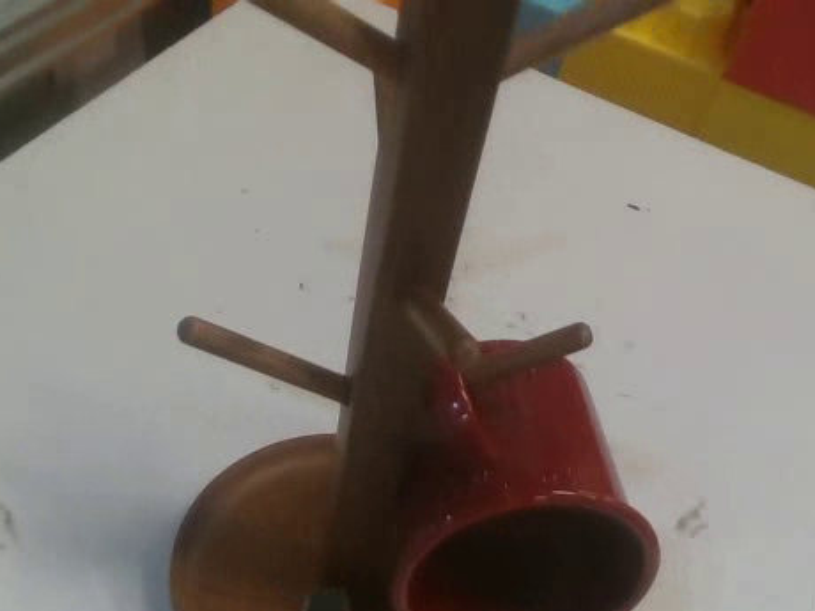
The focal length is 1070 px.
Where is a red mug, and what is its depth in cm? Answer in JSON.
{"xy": [528, 556], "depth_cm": 44.9}
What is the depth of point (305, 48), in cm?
73.7
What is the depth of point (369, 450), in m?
0.37
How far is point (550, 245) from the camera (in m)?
0.65
